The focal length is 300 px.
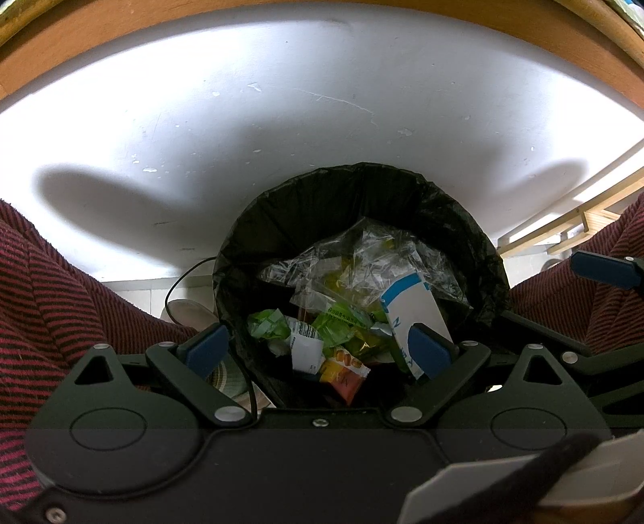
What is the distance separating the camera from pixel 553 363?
0.214 feet

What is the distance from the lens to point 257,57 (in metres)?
0.166

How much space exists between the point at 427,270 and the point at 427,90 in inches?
7.31

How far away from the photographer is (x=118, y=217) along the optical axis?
332mm

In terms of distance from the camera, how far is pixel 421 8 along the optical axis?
4.52 inches

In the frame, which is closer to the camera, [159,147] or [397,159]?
[159,147]

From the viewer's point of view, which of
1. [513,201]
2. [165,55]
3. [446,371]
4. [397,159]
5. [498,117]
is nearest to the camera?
[446,371]

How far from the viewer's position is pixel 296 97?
20.8 cm

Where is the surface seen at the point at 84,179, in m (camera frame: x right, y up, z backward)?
(-0.257, 0.080, -0.246)

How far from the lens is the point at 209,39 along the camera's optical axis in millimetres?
144

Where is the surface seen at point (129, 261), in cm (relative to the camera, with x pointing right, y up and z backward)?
(-35.5, -1.4, -47.9)

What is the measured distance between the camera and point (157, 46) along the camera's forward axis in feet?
0.450

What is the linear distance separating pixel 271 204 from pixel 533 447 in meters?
0.284

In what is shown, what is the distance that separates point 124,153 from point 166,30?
0.460 ft

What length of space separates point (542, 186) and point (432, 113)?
28.1 cm

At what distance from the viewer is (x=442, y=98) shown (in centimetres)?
21.4

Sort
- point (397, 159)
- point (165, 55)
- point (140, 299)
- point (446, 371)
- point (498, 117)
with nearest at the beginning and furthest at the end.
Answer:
point (446, 371) < point (165, 55) < point (498, 117) < point (397, 159) < point (140, 299)

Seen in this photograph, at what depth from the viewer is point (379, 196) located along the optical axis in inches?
12.96

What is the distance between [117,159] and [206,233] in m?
0.196

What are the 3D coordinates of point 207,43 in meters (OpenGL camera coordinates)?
(-0.071, 0.133, -0.147)

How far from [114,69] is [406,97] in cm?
22.5

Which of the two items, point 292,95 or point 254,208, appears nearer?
point 292,95

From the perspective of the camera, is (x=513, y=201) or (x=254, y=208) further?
(x=513, y=201)
